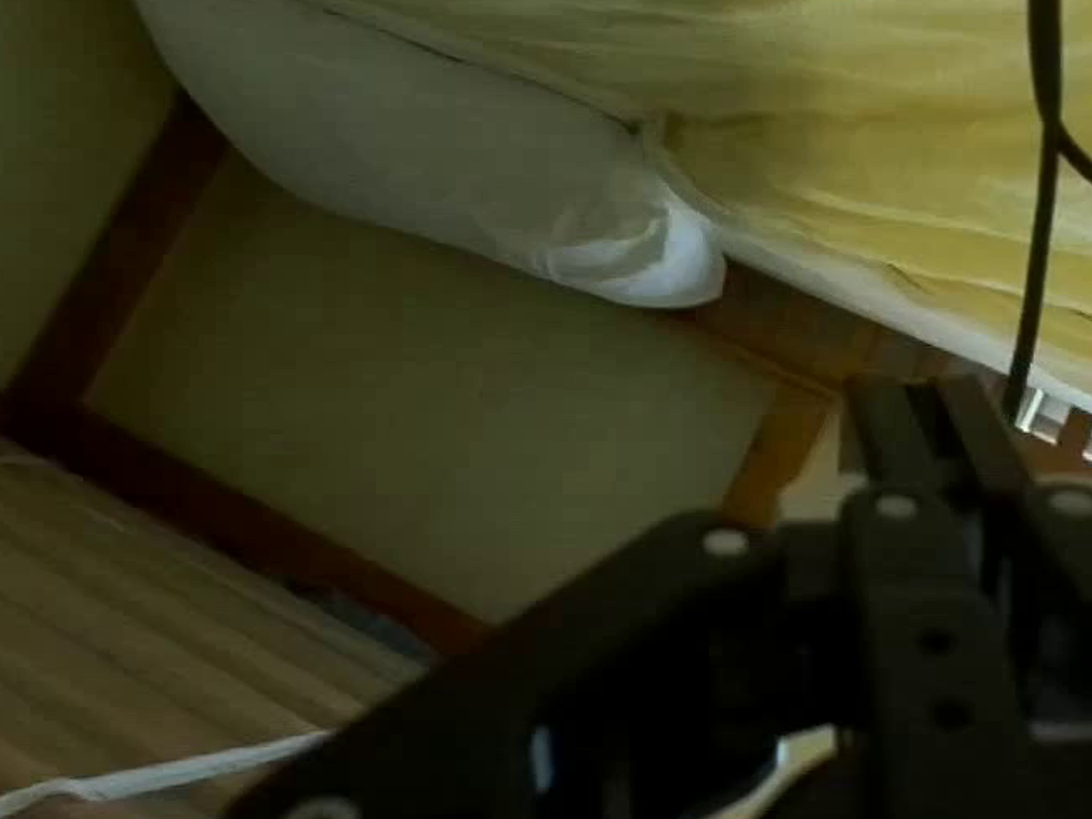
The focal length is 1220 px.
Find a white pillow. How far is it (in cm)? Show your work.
Location: (418, 142)
Opposite edges: (161, 48), (719, 251)
Span in the image = √((719 - 161)² + (251 - 48)²) = 594 px
Real span ≈ 64.3 cm
Depth = focal length · real span / span in the image = 1220 · 64.3 / 594 = 132.1 cm
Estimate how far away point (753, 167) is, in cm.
104.1
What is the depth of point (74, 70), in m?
1.396
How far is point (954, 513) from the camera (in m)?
0.135
